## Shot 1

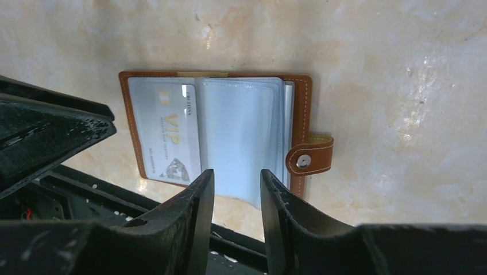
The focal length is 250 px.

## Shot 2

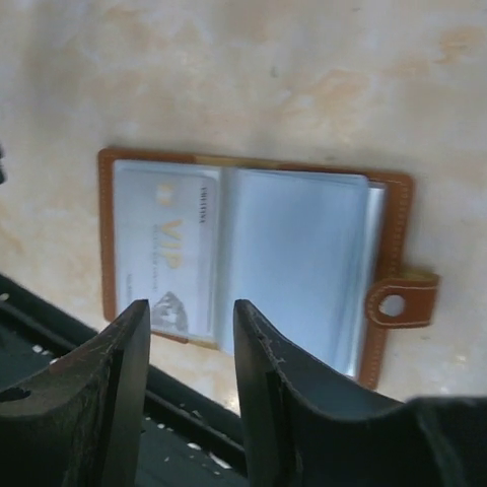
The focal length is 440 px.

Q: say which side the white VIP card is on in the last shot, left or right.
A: left
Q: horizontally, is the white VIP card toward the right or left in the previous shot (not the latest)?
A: left
